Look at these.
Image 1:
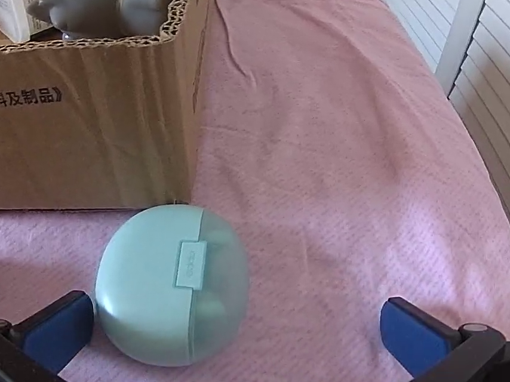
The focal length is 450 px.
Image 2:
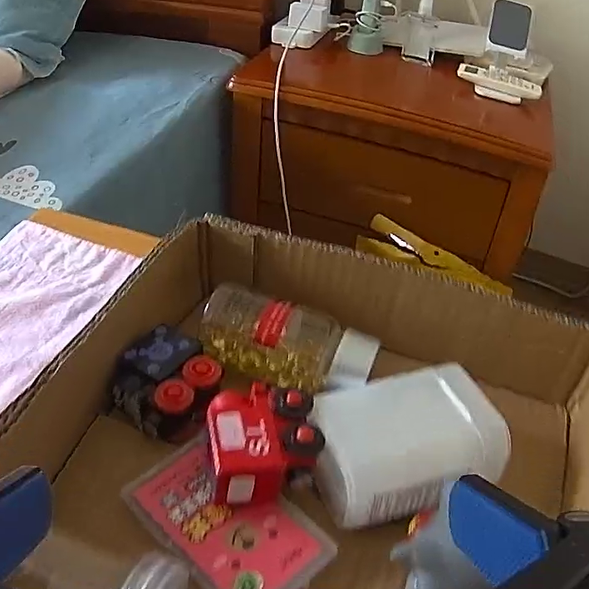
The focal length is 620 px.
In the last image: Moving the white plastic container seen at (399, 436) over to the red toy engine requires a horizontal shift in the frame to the left.
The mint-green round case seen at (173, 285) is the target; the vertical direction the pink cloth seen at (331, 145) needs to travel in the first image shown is down.
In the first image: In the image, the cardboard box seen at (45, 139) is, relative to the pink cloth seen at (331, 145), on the left.
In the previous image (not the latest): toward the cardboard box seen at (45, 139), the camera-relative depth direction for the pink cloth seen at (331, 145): closer
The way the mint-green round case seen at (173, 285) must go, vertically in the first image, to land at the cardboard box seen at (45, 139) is up.
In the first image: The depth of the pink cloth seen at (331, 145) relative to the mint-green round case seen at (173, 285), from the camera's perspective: farther.
